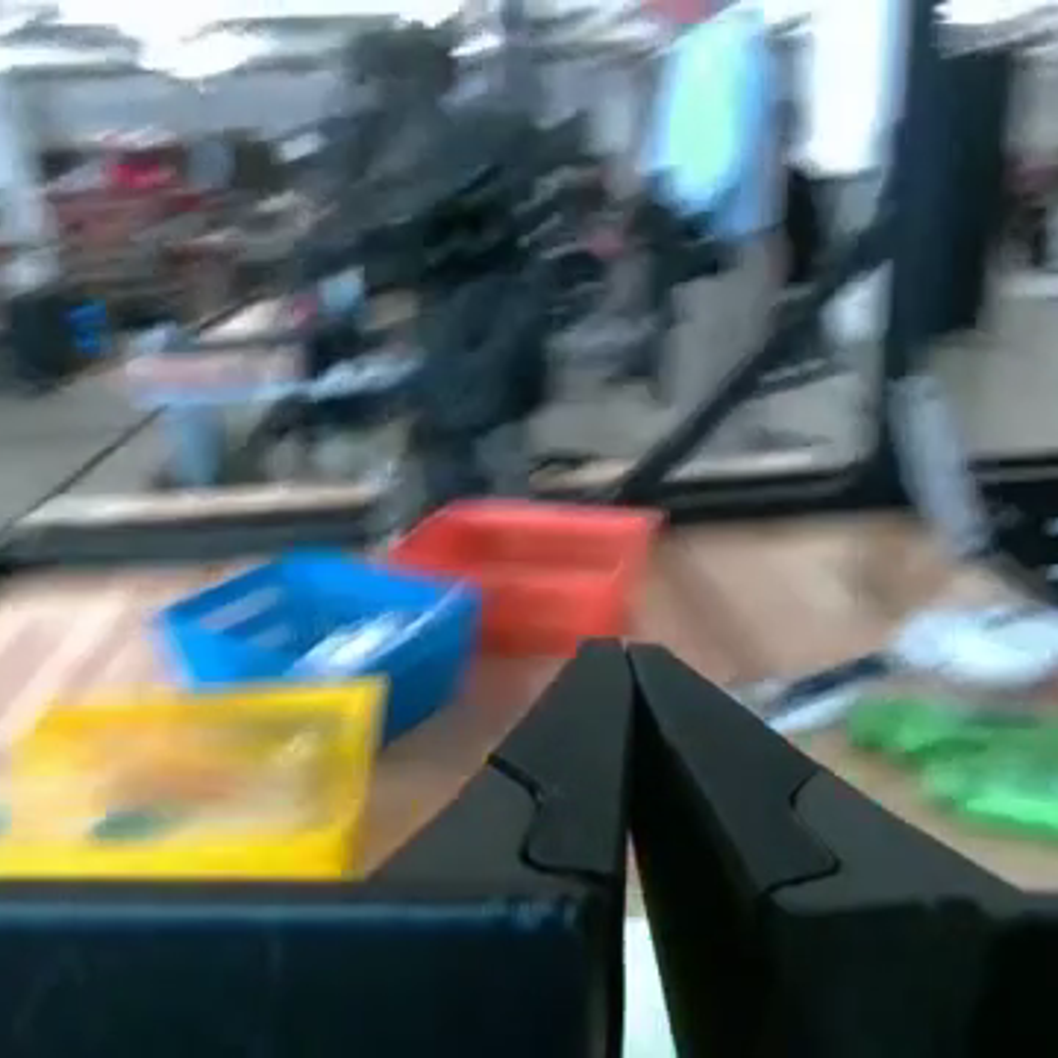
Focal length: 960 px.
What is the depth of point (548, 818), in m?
0.065
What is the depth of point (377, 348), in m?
0.487
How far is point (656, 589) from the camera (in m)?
0.658
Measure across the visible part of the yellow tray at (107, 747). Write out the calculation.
Physical size ≈ 13.8 cm
Edges: (3, 781), (368, 778)
Apparent size = √((368 − 3)² + (781 − 778)²) = 365 px
